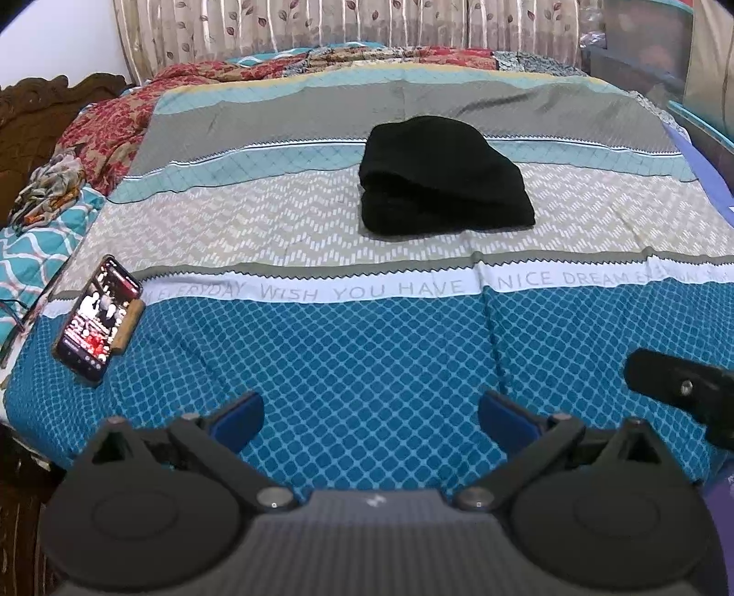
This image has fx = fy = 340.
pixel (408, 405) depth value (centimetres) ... 24.8
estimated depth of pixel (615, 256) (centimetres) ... 33.0
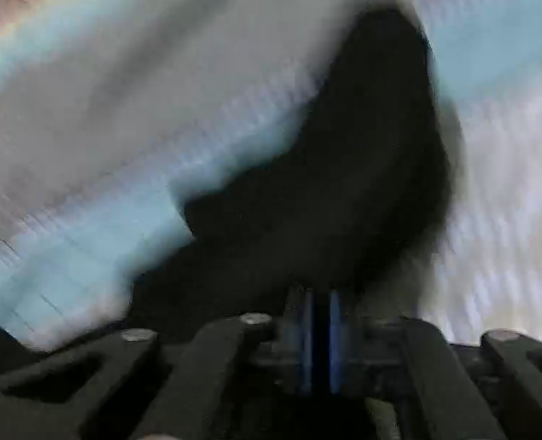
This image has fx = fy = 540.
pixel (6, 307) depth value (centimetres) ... 31.2
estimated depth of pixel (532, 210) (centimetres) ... 16.3
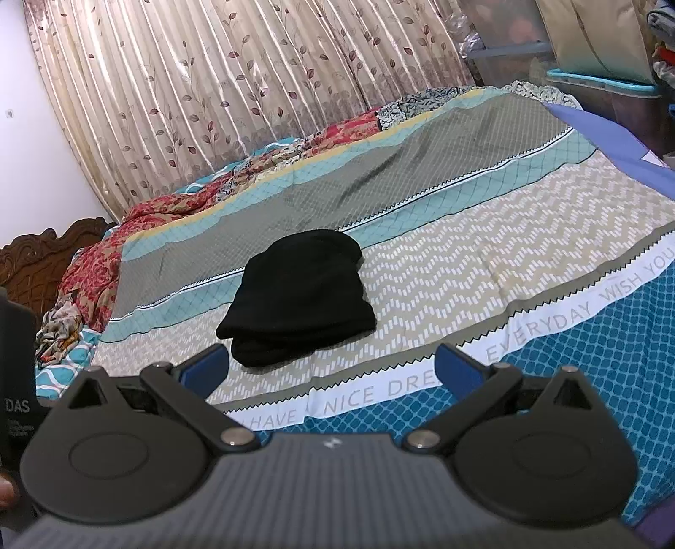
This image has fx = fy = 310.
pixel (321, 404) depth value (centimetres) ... 31.8
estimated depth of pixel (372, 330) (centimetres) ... 37.3
